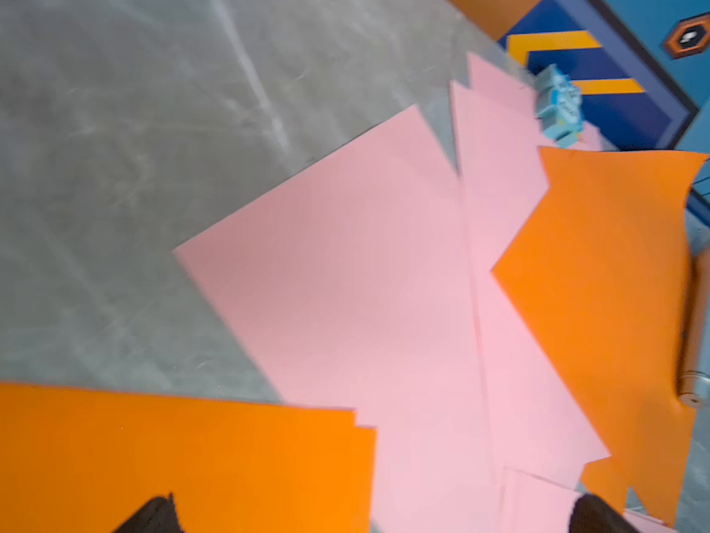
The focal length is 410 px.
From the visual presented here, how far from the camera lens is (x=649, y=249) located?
467 millimetres

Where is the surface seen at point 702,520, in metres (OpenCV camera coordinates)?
(0.350, 0.238, 0.384)

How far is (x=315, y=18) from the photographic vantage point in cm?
29.0

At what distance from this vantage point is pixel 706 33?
37.7cm

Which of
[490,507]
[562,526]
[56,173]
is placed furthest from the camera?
[562,526]

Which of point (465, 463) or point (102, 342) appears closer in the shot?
point (102, 342)

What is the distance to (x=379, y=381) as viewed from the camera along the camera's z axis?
0.242 m

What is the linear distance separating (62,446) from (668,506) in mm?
474

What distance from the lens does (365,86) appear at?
29.6 cm

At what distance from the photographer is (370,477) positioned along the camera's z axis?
0.734 ft

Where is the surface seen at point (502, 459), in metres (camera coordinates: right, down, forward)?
(0.102, 0.125, 0.273)

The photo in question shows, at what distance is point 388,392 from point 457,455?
6.4 centimetres

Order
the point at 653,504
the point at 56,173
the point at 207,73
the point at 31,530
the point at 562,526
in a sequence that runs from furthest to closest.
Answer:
the point at 653,504, the point at 562,526, the point at 207,73, the point at 56,173, the point at 31,530

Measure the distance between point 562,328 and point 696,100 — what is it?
309 mm

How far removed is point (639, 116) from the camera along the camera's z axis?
0.470 metres

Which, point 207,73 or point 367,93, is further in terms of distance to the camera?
point 367,93

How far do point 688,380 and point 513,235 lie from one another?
0.884ft

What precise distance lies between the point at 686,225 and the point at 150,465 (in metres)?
0.672

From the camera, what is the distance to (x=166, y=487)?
17.7cm

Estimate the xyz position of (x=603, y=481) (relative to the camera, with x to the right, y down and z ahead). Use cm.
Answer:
(20.5, 16.6, 32.1)

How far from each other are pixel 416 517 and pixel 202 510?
0.119 metres

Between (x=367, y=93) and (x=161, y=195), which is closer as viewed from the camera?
(x=161, y=195)

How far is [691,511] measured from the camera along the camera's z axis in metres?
0.377
